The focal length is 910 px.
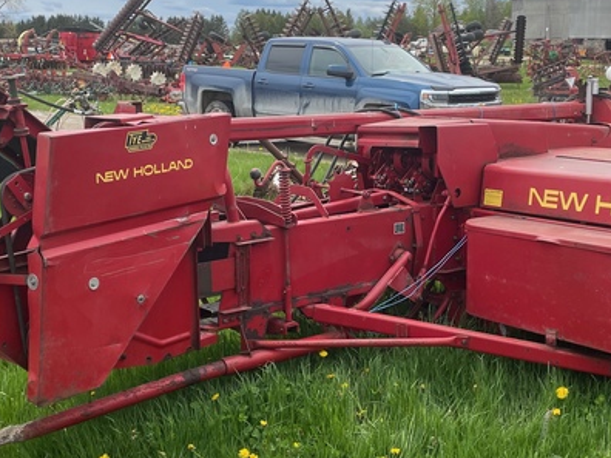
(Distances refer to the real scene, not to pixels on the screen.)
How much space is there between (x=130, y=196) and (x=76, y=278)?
0.40 metres

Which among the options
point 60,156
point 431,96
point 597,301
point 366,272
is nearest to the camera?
point 60,156

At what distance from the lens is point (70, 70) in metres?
30.2

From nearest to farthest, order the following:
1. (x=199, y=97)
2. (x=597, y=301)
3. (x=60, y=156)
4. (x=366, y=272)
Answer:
(x=60, y=156)
(x=597, y=301)
(x=366, y=272)
(x=199, y=97)

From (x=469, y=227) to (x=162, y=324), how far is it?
1583 millimetres

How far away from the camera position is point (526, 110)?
558 cm

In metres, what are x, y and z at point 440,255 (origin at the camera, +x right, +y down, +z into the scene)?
(0.74, 0.14, 4.97)

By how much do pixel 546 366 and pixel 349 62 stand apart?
359 inches

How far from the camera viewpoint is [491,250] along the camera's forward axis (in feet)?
14.2

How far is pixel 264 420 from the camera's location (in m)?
4.09

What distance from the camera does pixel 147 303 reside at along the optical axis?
3.59 meters

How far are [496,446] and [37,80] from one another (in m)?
26.1

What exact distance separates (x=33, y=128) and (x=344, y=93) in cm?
961

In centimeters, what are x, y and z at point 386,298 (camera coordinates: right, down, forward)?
(44, 38, 494)

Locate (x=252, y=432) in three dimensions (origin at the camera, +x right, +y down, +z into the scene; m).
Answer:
(-0.23, 0.89, 3.96)

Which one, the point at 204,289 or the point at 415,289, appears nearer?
the point at 204,289

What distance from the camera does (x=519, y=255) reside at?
420 centimetres

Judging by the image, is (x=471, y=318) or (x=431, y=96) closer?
(x=471, y=318)

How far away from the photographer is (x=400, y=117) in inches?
218

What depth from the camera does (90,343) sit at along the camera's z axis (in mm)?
3410

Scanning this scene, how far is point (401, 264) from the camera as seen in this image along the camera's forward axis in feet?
15.7

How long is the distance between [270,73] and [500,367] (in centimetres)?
1039

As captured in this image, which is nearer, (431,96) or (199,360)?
(199,360)
